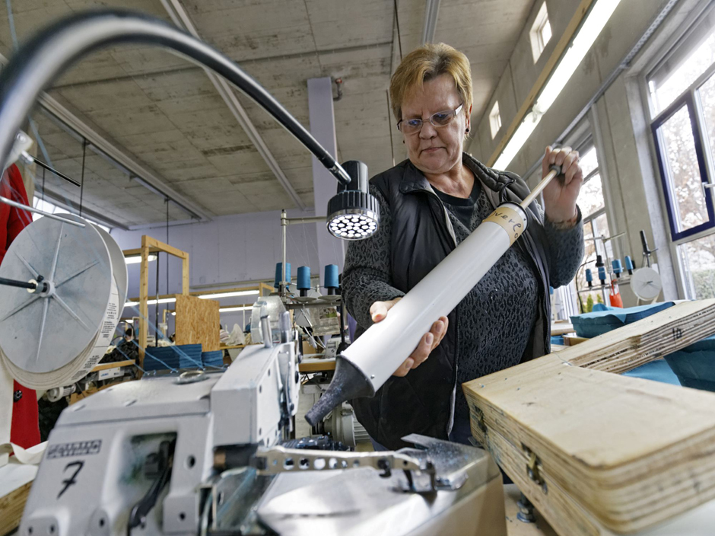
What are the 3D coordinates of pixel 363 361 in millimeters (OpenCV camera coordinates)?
(8, 137, 576)

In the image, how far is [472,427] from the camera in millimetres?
661

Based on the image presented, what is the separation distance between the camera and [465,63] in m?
1.02

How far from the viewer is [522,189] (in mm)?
1017

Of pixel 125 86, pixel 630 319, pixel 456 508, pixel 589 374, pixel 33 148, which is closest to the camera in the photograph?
pixel 456 508

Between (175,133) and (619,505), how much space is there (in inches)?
258

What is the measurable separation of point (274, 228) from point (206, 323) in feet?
18.1

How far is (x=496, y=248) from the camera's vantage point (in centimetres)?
77

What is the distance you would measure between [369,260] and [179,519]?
2.09 ft

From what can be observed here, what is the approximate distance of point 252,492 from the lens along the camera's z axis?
48 centimetres

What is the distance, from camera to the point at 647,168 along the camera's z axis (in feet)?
10.3

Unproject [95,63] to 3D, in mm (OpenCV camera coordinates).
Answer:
(-2844, -2216, 4258)

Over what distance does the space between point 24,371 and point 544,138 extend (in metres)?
4.96

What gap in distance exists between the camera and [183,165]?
6676 mm

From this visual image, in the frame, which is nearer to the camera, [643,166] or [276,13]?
[643,166]

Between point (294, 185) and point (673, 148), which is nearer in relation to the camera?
point (673, 148)

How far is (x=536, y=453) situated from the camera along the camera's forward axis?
39cm

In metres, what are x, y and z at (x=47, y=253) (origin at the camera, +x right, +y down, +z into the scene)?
(-0.73, -0.04, 0.93)

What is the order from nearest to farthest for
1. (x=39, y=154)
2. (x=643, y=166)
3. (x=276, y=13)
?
(x=39, y=154)
(x=643, y=166)
(x=276, y=13)

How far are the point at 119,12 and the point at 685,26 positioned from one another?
3644 millimetres

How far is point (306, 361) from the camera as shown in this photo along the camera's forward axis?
2.47 m

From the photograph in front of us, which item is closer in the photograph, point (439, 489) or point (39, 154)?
point (439, 489)

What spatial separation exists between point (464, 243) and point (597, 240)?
163 inches
